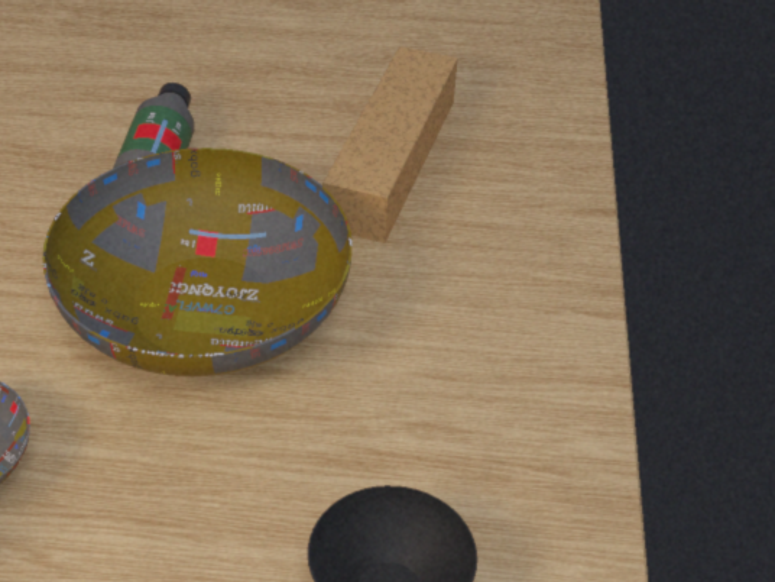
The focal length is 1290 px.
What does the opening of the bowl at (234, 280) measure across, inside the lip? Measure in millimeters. 230
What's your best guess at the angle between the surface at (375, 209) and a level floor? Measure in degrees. 90
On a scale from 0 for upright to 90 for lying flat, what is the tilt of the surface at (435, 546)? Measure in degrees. 43
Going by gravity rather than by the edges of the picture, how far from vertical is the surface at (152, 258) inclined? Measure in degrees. 64
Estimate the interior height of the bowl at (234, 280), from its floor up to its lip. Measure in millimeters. 65
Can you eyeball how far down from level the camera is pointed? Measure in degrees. 44
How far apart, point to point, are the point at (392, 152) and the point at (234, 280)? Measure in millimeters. 175
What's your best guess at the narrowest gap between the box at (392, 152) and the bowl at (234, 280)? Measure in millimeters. 22
